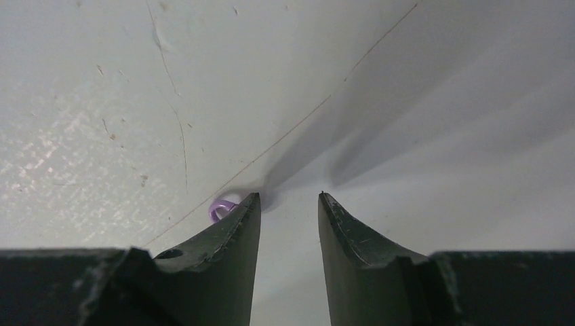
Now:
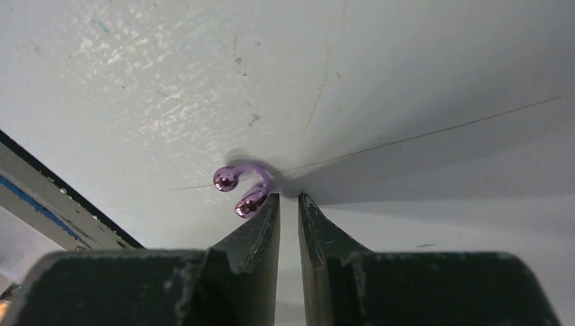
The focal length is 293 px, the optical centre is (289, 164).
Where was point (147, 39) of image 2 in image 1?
[32, 143]
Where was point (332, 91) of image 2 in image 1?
[191, 138]
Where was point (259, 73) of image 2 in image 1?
[132, 142]
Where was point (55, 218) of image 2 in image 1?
out of view
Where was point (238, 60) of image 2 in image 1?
[112, 137]
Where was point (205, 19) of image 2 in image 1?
[75, 114]
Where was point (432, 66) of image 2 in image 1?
[246, 100]
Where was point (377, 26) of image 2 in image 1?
[198, 85]
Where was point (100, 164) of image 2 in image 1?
hidden
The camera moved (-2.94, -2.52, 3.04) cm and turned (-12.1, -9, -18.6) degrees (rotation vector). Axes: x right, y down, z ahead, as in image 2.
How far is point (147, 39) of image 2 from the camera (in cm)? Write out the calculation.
Match in image 1: (32, 143)
Lens distortion: small
Corrected for the turn = (32, 143) rotated by (12.1, 9, 18.6) degrees = (118, 15)
Shift in x = 118 - 147 = -29 px
Pixels from centre = 118 - 289 = -171 px
Depth = (focal length * move right - pixels from centre * move ahead) / shift = (293 * (-2.94) - (-171) * 3.04) / (-29) = (-861.42 - (-519.84)) / (-29) = -341.58 / (-29) = 11.8 cm
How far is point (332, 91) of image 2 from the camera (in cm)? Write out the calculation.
Match in image 1: (191, 138)
Lens distortion: small
Corrected for the turn = (191, 138) rotated by (12.1, 9, 18.6) degrees = (259, 53)
Shift in x = 259 - 332 = -73 px
Pixels from centre = 259 - 289 = -30 px
Depth = (focal length * move right - pixels from centre * move ahead) / shift = (293 * (-2.94) - (-30) * 3.04) / (-73) = (-861.42 - (-91.2)) / (-73) = -770.22 / (-73) = 10.6 cm
